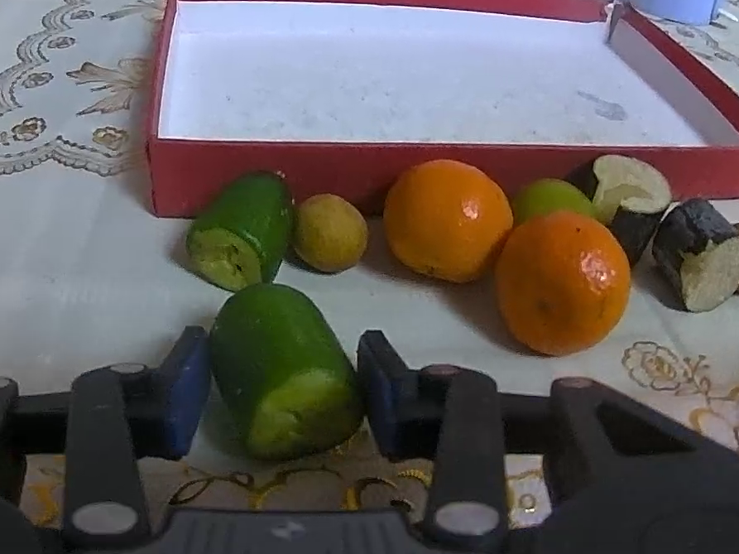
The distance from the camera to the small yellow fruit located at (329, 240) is 7.9 in.
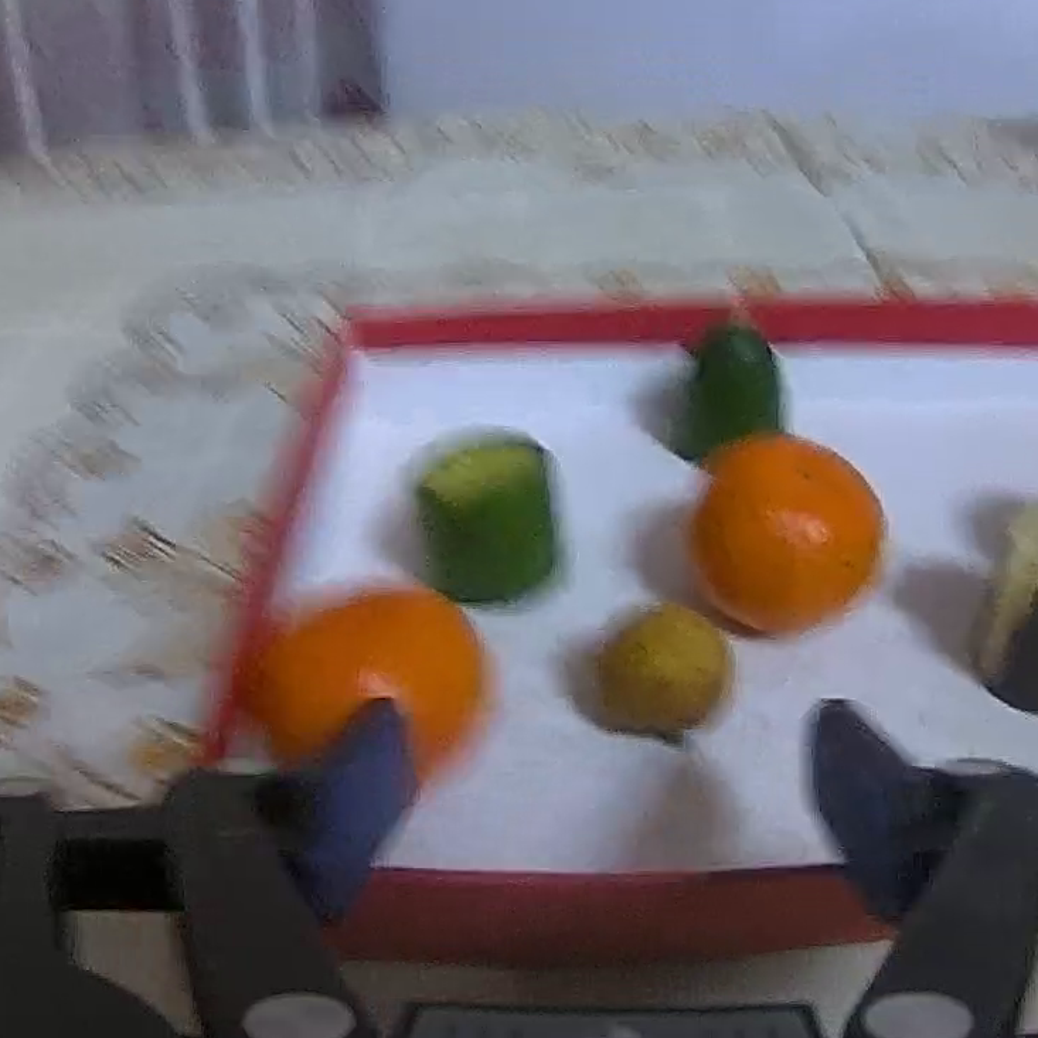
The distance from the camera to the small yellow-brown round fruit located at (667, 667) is 7.5 in.
